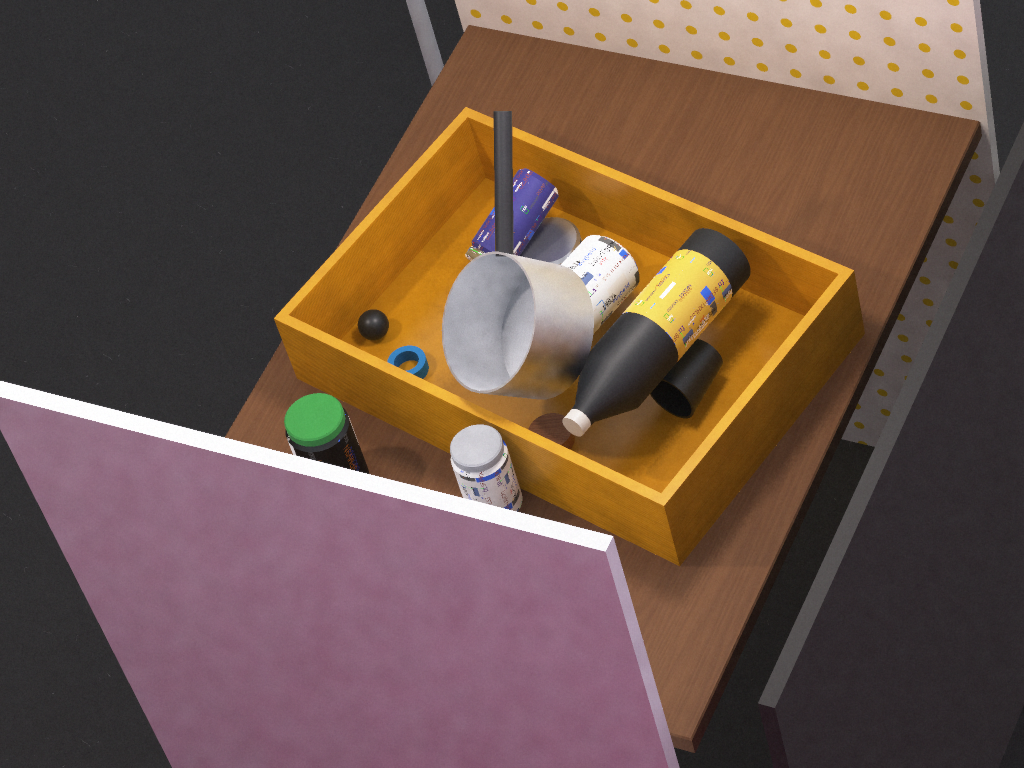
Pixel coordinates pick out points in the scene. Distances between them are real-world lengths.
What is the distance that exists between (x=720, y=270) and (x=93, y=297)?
1715 millimetres

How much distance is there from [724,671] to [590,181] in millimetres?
717

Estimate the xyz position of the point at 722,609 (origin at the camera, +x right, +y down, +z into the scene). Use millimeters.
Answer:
(245, 262, 3812)

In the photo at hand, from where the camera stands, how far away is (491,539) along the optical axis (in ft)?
11.135

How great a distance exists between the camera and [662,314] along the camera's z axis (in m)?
3.916

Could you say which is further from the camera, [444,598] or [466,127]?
[466,127]

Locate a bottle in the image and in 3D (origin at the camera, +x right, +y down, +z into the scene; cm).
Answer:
[658, 328], at (17.5, -6.6, 390.7)

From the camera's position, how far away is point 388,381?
13.105 ft

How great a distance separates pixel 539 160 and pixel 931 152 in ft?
1.645

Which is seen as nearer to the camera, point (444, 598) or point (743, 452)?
point (444, 598)

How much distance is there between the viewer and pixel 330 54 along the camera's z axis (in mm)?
5647

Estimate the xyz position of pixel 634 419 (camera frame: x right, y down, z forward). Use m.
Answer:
(0.150, 0.043, 4.010)

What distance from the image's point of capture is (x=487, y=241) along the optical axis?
13.542 feet

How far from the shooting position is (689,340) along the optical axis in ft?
12.920

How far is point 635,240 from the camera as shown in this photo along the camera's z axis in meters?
4.187

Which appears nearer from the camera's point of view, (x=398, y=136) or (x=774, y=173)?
(x=774, y=173)

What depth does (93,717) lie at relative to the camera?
4858 mm

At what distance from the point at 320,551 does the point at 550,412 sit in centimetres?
55.4
